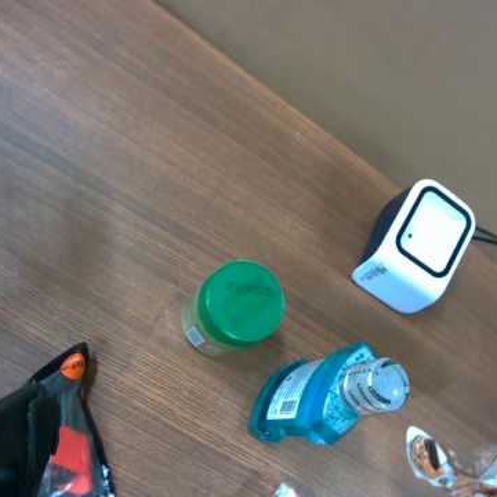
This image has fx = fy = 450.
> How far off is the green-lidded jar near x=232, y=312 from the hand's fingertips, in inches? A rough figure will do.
10
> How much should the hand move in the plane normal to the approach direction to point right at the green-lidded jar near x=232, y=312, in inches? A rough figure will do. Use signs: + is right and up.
-1, -5
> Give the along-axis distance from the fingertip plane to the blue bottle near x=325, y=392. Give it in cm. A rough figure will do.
15
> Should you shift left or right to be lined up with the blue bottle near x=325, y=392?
right
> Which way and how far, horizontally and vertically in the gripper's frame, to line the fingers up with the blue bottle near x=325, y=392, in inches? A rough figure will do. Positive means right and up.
1, -6
